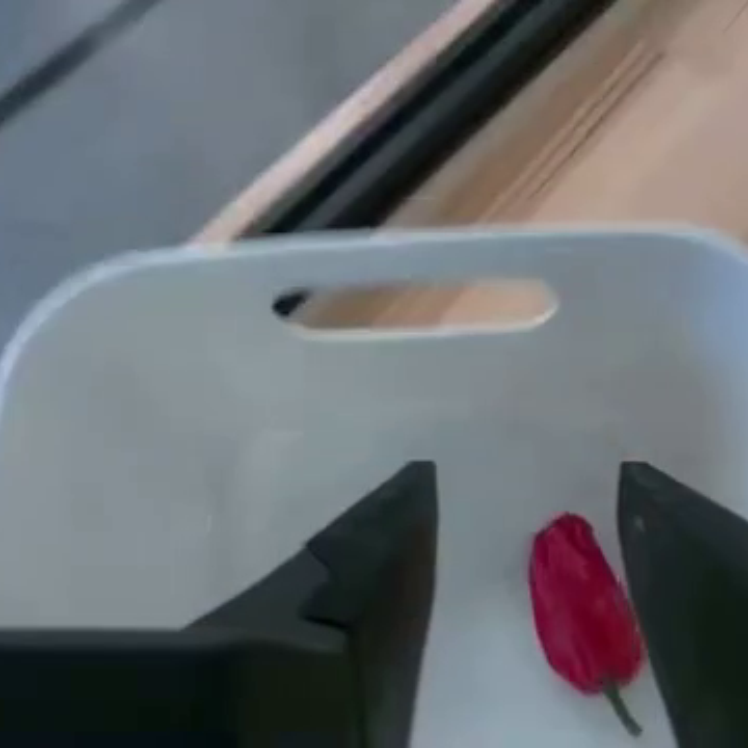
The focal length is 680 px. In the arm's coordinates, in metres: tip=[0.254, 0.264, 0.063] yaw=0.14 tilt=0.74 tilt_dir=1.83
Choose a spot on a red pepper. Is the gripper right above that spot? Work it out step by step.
Red pepper: at (584, 605)
Going straight down, the gripper lands at: (544, 551)
Error right in the image ~ 0.008 m
Error up in the image ~ -0.012 m
Image right, in the arm's axes = (cos(yaw), sin(yaw)) = (cos(0.14), sin(0.14)) = (0.990, 0.140)
Image up, in the arm's axes = (-sin(yaw), cos(yaw)) = (-0.140, 0.990)
Move = error right * image right + error up * image up = 0.008 * (0.990, 0.140) + (-0.012) * (-0.140, 0.990) = (0.010, -0.011) m
Target = tip + move = (0.254, 0.264) + (0.010, -0.011) = (0.264, 0.253) m
Distance to move = sqrt(0.010**2 + (-0.011)**2) = 0.015 m
Lined up (within 0.02 m)? 0.015 < 0.02, so yes
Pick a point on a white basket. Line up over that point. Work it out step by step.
White basket: at (181, 445)
Going straight down, the gripper lands at: (544, 551)
Error right in the image ~ -0.087 m
Error up in the image ~ 0.023 m
Image right, in the arm's axes = (cos(yaw), sin(yaw)) = (cos(0.14), sin(0.14)) = (0.990, 0.140)
Image up, in the arm's axes = (-sin(yaw), cos(yaw)) = (-0.140, 0.990)
Move = error right * image right + error up * image up = -0.087 * (0.990, 0.140) + 0.023 * (-0.140, 0.990) = (-0.089, 0.011) m
Target = tip + move = (0.254, 0.264) + (-0.089, 0.011) = (0.165, 0.275) m
Distance to move = sqrt((-0.089)**2 + 0.011**2) = 0.090 m
Already lined up (within 0.02 m)? 0.090 >= 0.02, so no
